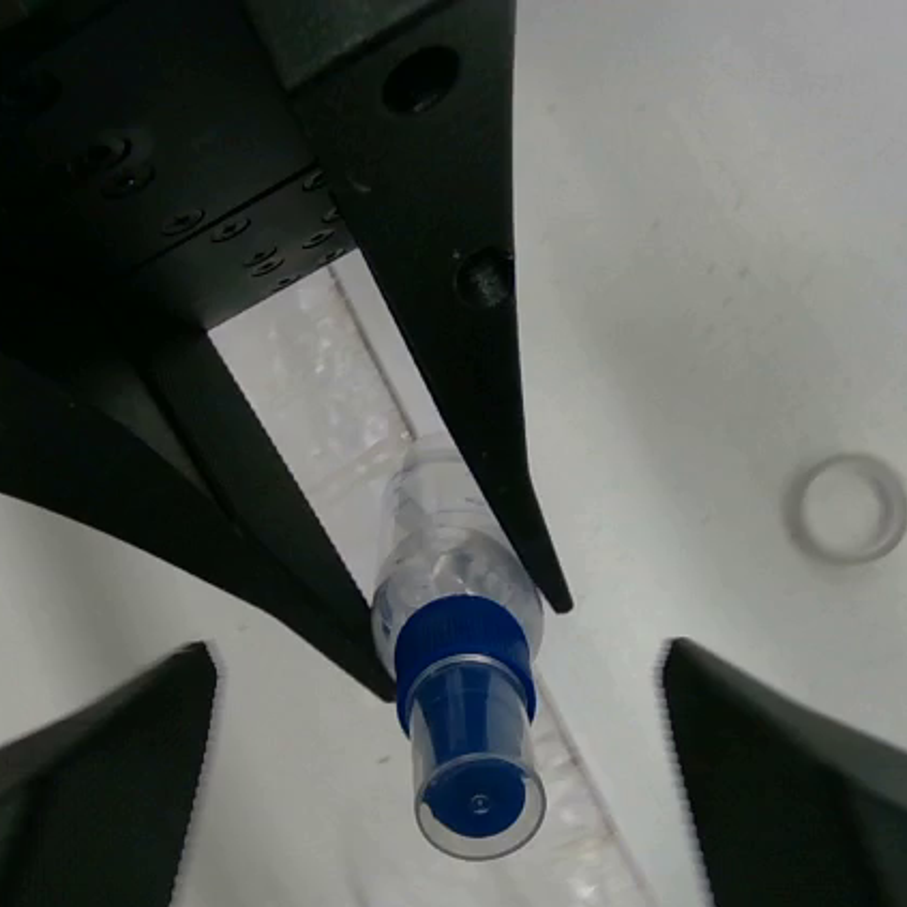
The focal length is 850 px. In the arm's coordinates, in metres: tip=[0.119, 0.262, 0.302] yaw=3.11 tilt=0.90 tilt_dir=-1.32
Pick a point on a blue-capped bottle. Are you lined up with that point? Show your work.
Blue-capped bottle: pixel (457, 601)
Spot straight below the gripper: (440, 629)
Offset right in the image ≈ 0.006 m
Offset up in the image ≈ 0.006 m
Image right, in the arm's axes = (cos(yaw), sin(yaw)) = (cos(3.11), sin(3.11)) = (-1.000, 0.032)
Image up, in the arm's axes = (-sin(yaw), cos(yaw)) = (-0.032, -1.000)
Move = offset right × image right + offset up × image up = 0.006 × (-1.000, 0.032) + 0.006 × (-0.032, -1.000) = (-0.006, -0.006) m
Goal = tip + move = (0.119, 0.262) + (-0.006, -0.006) = (0.113, 0.256) m
Distance to move = √((-0.006)² + (-0.006)²) = 0.008 m
Lined up (within 0.02 m)? 0.008 < 0.02, so yes
